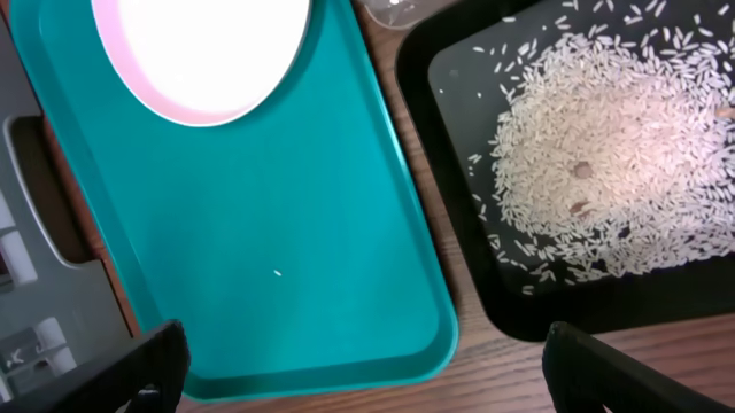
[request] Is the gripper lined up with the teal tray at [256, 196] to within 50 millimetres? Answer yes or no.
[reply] no
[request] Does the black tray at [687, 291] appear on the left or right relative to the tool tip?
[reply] right
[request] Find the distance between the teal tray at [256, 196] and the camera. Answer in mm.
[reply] 297 millimetres
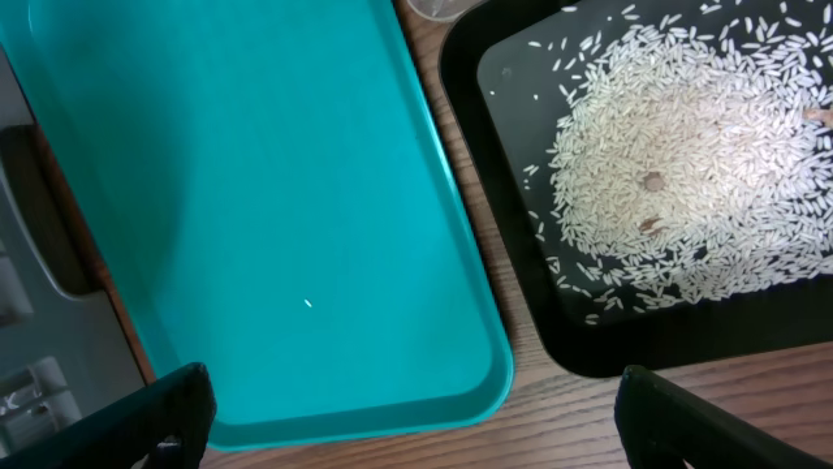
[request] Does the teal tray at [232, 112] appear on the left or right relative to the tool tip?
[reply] left
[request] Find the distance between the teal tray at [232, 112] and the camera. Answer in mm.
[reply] 289 millimetres
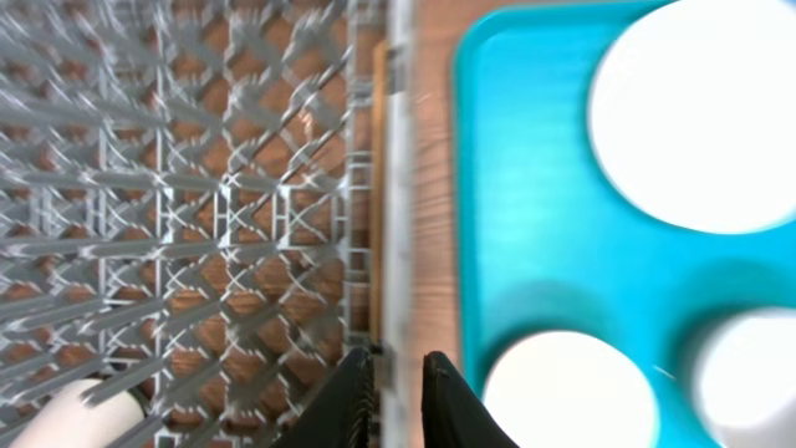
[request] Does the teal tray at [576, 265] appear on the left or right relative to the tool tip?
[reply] right
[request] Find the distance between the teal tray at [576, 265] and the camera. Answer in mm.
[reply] 346 millimetres
